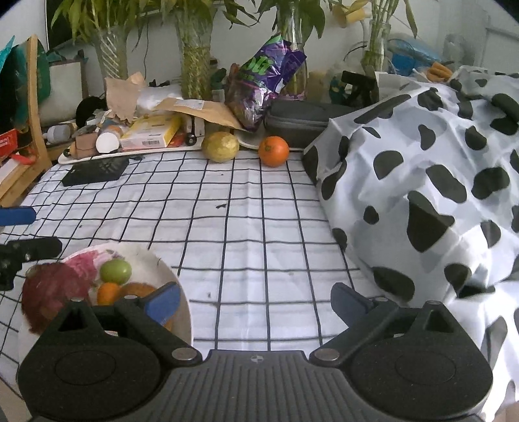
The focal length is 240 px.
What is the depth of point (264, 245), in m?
0.28
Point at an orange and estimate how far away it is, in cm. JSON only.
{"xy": [272, 151], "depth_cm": 37.2}
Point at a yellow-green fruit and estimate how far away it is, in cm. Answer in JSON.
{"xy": [220, 147], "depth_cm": 38.2}
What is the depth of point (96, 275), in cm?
22.6
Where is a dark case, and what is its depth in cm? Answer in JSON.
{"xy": [298, 122], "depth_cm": 38.1}
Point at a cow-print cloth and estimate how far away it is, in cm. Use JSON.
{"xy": [415, 176], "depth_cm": 26.5}
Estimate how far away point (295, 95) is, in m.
0.51
